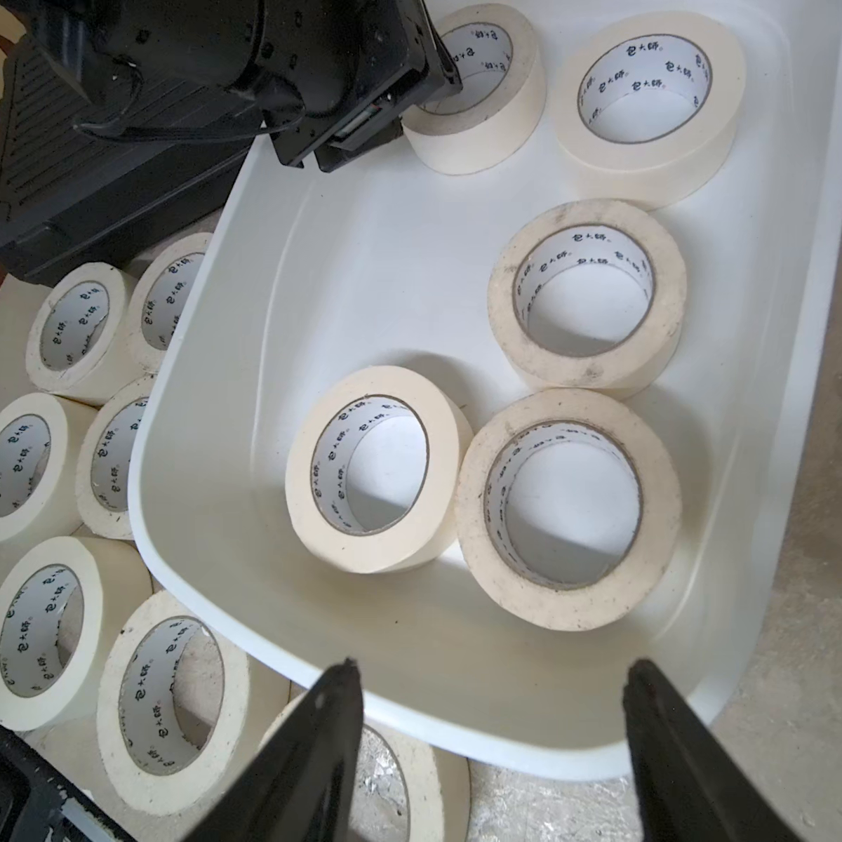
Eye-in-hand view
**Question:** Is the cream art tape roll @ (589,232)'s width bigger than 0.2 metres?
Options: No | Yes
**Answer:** No

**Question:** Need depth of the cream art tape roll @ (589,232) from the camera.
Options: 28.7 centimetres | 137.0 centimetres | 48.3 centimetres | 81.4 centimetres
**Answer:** 28.7 centimetres

